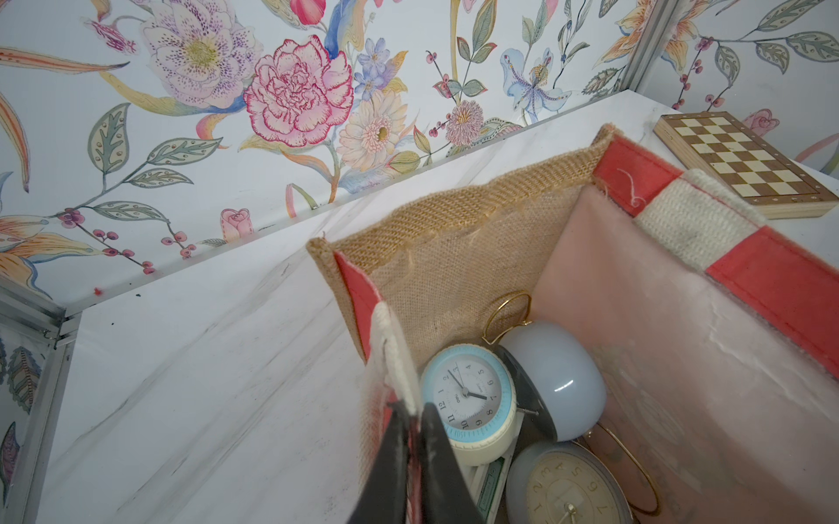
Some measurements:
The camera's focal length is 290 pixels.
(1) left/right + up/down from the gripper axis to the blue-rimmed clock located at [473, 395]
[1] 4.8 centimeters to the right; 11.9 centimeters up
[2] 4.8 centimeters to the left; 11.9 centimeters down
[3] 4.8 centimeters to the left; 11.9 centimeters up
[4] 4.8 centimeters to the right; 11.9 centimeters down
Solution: 4
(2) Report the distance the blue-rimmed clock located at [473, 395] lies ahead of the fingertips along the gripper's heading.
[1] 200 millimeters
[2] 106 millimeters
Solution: 2
